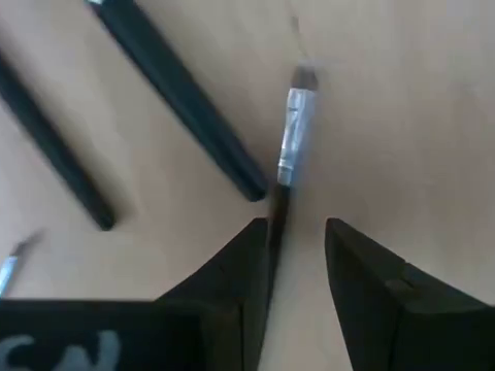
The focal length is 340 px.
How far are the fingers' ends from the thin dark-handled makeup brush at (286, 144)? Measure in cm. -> 3.2 cm
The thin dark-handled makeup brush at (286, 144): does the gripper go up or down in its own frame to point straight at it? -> up
